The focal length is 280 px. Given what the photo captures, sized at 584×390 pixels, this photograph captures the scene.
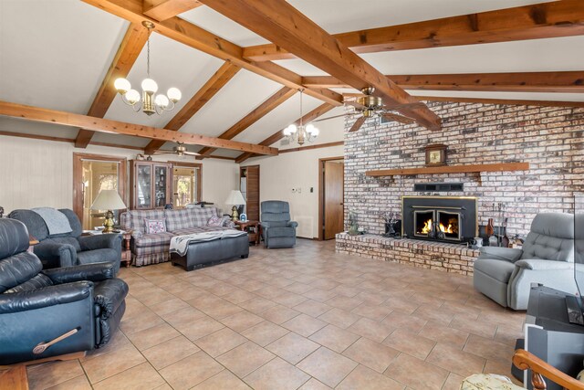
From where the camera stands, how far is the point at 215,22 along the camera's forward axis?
3.44 meters

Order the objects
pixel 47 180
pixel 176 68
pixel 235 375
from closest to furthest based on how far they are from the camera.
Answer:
pixel 235 375
pixel 176 68
pixel 47 180

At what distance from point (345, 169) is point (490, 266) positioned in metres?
3.75

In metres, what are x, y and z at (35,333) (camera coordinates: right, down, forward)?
(-1.83, 0.99, 2.00)

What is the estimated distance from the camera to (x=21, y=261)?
244 centimetres

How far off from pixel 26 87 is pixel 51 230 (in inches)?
90.1

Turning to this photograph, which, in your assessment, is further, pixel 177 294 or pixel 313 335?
pixel 177 294

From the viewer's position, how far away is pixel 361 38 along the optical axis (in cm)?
281

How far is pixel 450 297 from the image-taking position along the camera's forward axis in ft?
11.5

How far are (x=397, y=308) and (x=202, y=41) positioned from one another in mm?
4048

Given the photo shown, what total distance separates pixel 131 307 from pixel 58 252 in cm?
122

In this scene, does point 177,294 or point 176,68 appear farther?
point 176,68

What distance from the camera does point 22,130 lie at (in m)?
5.66

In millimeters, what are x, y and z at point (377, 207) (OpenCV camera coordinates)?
(1831, 274, 6039)

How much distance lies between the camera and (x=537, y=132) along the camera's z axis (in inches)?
166

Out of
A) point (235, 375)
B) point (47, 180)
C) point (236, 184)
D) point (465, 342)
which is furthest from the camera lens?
point (236, 184)

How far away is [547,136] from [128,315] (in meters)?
6.00

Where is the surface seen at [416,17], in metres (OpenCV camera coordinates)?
(1.08, -1.53, 2.44)

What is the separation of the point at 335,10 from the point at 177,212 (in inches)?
203

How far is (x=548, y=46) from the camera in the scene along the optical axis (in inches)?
96.2

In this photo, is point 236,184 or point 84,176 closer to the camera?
point 84,176

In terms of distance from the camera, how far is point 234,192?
6.76 m

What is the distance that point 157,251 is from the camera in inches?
201
